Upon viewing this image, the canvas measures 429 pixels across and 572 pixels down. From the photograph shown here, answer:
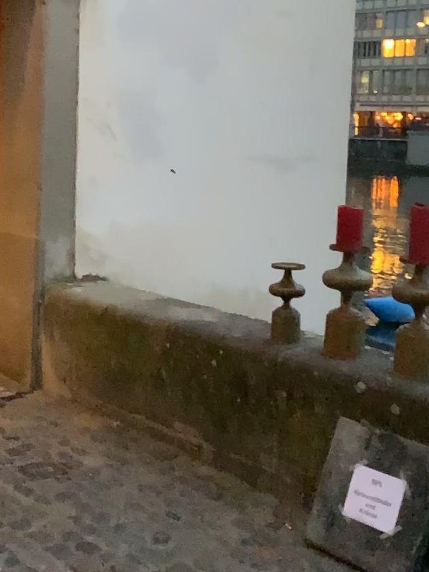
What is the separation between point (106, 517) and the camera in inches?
146

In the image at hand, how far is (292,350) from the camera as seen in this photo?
12.9ft

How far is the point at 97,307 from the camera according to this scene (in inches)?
189

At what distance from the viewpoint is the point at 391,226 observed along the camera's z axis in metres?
3.66

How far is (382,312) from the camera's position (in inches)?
146

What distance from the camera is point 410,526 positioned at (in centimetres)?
341

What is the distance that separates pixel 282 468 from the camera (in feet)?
13.1

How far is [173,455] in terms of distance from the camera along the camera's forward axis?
4400 millimetres
